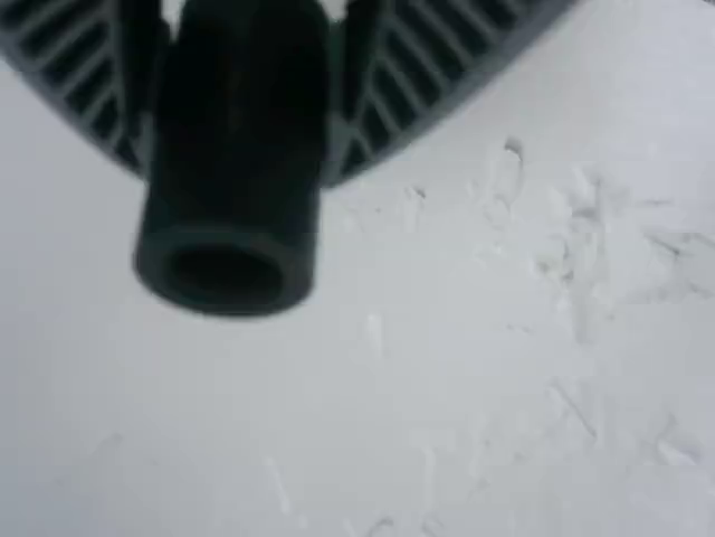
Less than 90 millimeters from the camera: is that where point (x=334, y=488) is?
no

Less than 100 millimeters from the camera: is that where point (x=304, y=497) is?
no

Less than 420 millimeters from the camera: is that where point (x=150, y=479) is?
yes

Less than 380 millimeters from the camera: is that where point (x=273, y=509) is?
yes

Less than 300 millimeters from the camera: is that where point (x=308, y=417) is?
yes

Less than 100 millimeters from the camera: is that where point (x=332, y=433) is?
no

